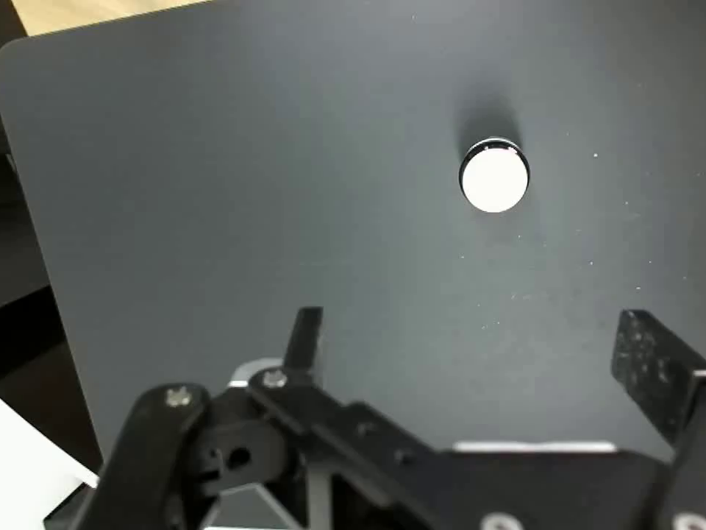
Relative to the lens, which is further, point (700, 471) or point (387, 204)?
point (387, 204)

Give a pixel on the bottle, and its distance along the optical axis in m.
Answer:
[493, 180], 0.464 m

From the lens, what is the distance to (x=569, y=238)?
578 mm

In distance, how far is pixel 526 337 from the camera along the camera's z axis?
0.622 m

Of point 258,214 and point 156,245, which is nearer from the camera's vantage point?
point 258,214

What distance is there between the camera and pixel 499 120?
556mm

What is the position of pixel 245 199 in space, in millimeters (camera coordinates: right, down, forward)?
(-127, -78, 649)

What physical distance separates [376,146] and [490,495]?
545 millimetres

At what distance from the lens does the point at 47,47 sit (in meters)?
0.646

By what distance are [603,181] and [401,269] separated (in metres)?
0.237

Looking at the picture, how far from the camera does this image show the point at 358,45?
1.854ft

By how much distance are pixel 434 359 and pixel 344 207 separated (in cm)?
21.3

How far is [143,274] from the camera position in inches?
28.03

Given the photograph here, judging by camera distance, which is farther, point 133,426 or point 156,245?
point 156,245

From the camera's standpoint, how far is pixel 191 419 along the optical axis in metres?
0.101

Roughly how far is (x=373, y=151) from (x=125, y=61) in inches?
12.01

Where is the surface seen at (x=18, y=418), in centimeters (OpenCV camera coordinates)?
(-69.6, 32.0, 115.1)

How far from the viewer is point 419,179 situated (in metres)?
0.594
